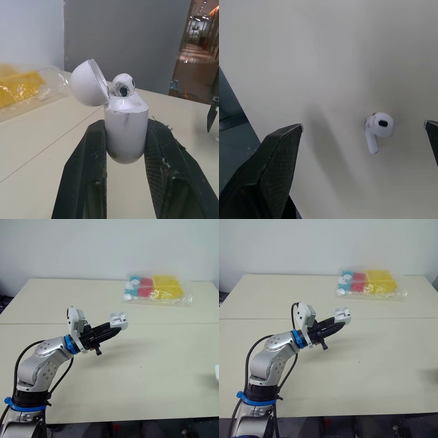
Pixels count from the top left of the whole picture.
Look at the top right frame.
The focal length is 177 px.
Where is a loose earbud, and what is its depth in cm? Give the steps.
Position in the image: (378, 126)
Edge pixels: (365, 122), (384, 137)
Size in the image = sqrt((384 - 365)^2 + (137 - 122)^2) = 24 px
True size ≈ 1.6 cm
Depth = focal length * true size / size in the image = 177 * 1.6 / 24 = 11.8 cm
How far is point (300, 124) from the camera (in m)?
0.10
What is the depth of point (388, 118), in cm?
10.9
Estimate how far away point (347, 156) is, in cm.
12.8
